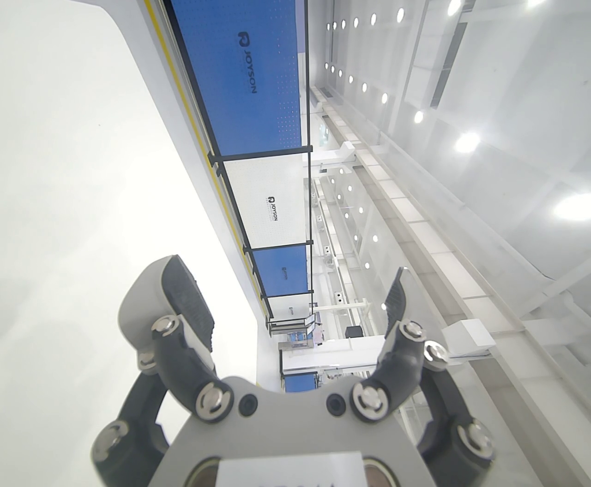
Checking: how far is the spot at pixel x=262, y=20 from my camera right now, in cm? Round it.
127 cm
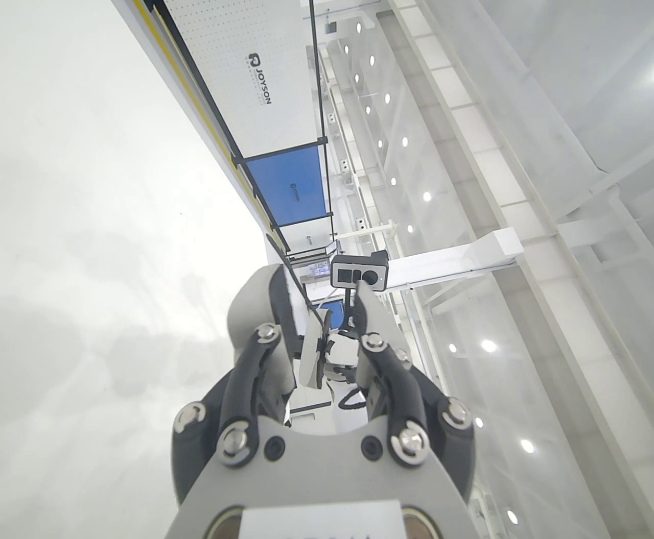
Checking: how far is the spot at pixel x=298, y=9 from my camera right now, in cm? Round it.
131 cm
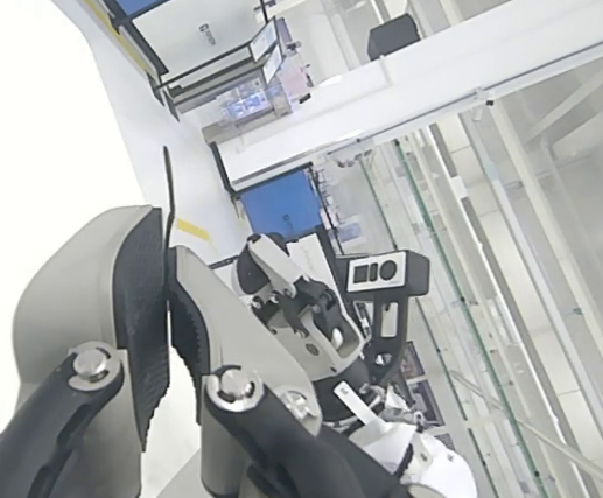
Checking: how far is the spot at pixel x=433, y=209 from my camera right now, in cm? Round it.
532 cm
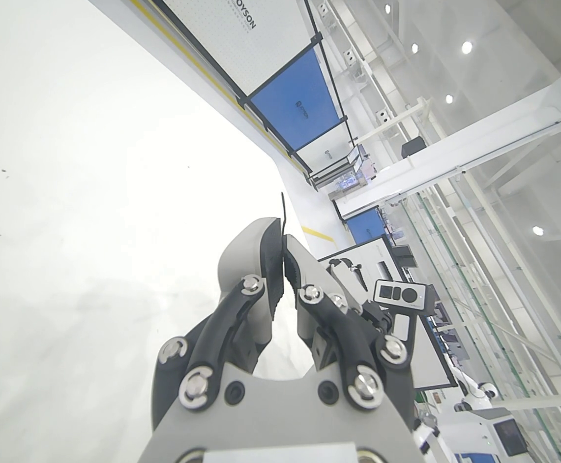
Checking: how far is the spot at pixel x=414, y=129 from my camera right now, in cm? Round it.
410 cm
